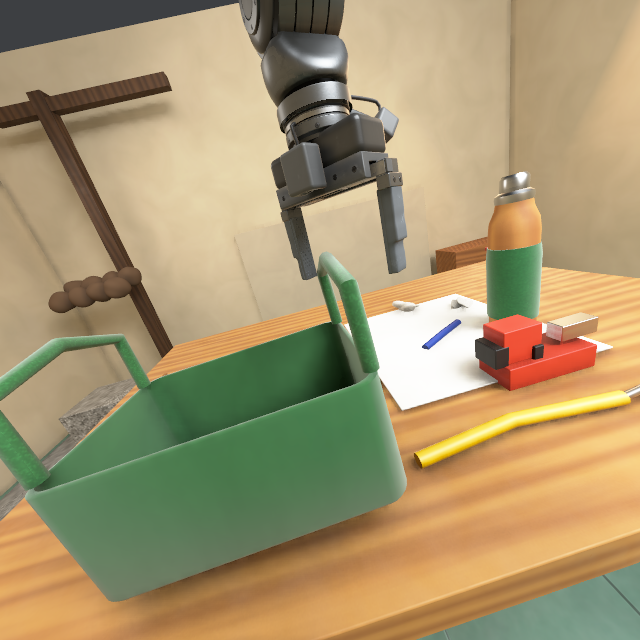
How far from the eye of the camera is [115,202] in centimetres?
218.0

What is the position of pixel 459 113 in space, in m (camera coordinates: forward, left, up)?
(2.319, -1.273, 1.884)

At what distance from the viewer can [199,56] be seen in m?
1.96

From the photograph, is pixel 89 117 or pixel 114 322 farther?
pixel 114 322

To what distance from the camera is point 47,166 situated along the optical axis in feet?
6.71

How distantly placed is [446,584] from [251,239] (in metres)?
2.48

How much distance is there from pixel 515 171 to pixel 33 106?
389.7cm

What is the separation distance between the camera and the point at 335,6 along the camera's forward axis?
201 millimetres

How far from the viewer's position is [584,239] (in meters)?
2.06

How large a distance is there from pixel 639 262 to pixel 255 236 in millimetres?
2911

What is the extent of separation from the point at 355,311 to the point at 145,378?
1.080ft

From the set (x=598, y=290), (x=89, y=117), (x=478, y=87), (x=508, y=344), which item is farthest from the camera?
(x=478, y=87)

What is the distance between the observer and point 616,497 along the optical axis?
0.768 feet

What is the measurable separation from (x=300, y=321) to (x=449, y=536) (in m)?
0.72

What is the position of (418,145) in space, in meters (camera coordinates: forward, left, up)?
(2.356, -0.913, 1.618)

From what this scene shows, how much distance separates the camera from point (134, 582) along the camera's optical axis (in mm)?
220

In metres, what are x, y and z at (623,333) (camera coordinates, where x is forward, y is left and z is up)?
(0.440, -0.525, -0.023)

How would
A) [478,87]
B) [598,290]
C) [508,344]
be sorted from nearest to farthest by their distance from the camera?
[508,344]
[598,290]
[478,87]

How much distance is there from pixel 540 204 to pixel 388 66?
1807 millimetres

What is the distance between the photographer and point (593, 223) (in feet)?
6.46

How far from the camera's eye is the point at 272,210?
2.36m

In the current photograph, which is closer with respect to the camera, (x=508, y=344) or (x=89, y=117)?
(x=508, y=344)

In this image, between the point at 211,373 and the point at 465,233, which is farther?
the point at 465,233
